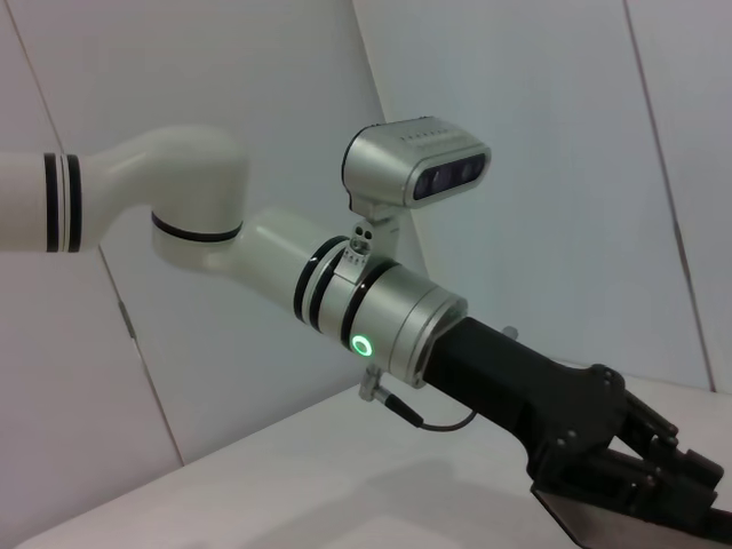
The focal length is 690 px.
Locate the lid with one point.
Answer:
[606,523]

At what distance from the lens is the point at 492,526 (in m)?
0.514

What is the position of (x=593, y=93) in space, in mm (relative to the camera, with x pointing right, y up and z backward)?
(202, 169, -642)

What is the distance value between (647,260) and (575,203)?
0.091 m

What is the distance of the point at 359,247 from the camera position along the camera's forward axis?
0.418 metres

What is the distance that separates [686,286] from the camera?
0.635 meters

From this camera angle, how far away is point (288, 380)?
0.861m

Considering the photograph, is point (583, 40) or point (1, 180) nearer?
point (1, 180)

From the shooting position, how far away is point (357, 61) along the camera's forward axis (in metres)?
0.856

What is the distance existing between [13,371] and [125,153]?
42.8 cm

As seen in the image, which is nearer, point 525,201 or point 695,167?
point 695,167

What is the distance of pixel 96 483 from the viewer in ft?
2.541

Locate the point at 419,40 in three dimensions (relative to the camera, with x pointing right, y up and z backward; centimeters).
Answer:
(5.2, 27.0, -79.6)

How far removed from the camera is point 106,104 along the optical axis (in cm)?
73.7

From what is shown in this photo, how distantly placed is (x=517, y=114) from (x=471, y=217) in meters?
0.149

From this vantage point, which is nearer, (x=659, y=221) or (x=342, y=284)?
(x=342, y=284)

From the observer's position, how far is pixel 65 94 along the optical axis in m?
0.719

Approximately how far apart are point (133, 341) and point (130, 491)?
172mm
